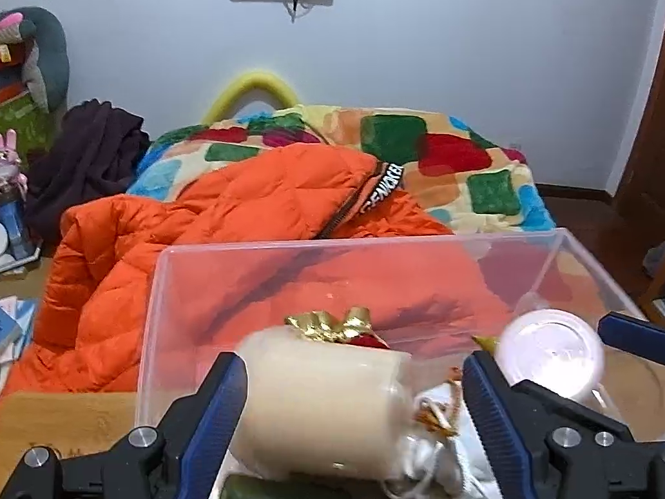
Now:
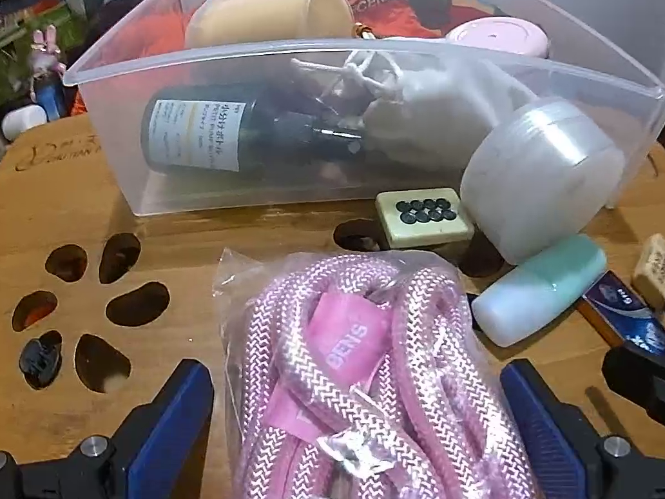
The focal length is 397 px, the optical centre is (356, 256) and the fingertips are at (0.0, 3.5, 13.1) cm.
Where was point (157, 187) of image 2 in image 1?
out of view
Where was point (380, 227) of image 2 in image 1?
out of view
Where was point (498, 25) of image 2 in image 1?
[553, 331]
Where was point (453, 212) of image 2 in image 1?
out of view
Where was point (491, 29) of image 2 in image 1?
[549, 342]
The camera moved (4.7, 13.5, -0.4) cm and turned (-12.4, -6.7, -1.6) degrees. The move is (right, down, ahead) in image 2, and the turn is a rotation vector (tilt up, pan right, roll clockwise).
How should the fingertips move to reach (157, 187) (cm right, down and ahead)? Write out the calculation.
In image 1: out of view, so can't triangulate
Depth ≈ 14.7 cm
Right of the camera ≈ -8.2 cm
Down from the camera ≈ -2.8 cm
Offset = (right, down, depth) − fingertips = (-8.2, -2.8, 14.7) − (0.0, 3.5, 13.1) = (-8.2, -6.3, 1.6) cm
If I closed now, would that point be between the fingertips? no
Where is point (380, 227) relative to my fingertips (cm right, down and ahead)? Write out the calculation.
In image 1: out of view, so can't triangulate
Depth ≈ 15.5 cm
Right of the camera = (x − centre x) × depth ÷ focal length = (380 − 356) × 15.5 ÷ 397 = 0.9 cm
Down from the camera = (y − centre y) × depth ÷ focal length = (227 − 256) × 15.5 ÷ 397 = -1.1 cm
Offset = (right, down, depth) − fingertips = (0.9, -1.1, 15.5) − (0.0, 3.5, 13.1) = (0.9, -4.6, 2.4) cm
If I closed now, would that point be between the fingertips? no
